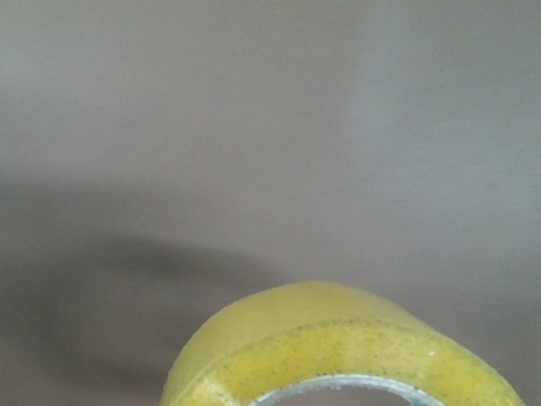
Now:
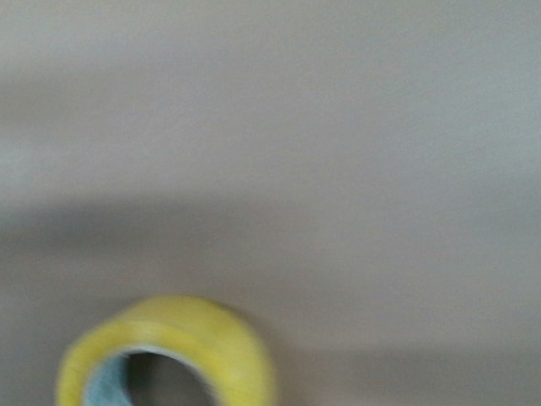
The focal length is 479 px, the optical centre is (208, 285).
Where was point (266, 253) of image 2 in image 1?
[67, 201]
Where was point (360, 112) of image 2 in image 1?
[144, 110]
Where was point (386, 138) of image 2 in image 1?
[159, 133]
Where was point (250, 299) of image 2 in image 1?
[51, 234]
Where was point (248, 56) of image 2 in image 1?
[72, 50]
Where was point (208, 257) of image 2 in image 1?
[24, 196]
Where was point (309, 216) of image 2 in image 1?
[101, 179]
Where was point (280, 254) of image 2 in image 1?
[77, 203]
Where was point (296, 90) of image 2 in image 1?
[102, 84]
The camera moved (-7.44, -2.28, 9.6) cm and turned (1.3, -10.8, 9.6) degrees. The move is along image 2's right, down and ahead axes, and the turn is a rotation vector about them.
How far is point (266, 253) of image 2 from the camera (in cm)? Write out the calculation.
Match in image 1: (67, 201)
Lens distortion: small
Without the rotation = (67, 201) rotated by (-1.3, 10.8, -9.6) degrees = (150, 231)
Parallax in x = 150 - 266 = -116 px
Pixels from centre = 150 - 208 = -58 px
Depth = (focal length × move right - pixels from centre × move ahead) / parallax = (479 × (-7.44) - (-58) × 9.6) / (-116) = (-3563.76 - (-556.8)) / (-116) = -3006.96 / (-116) = 25.9 cm
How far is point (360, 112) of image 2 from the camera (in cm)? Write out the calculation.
Match in image 1: (144, 110)
Lens distortion: small
Without the rotation = (144, 110) rotated by (-1.3, 10.8, -9.6) degrees = (208, 130)
Parallax in x = 208 - 360 = -152 px
Pixels from centre = 208 - 208 = 0 px
Depth = (focal length × move right - pixels from centre × move ahead) / parallax = (479 × (-7.44) - 0 × 9.6) / (-152) = (-3563.76 - 0) / (-152) = -3563.76 / (-152) = 23.4 cm
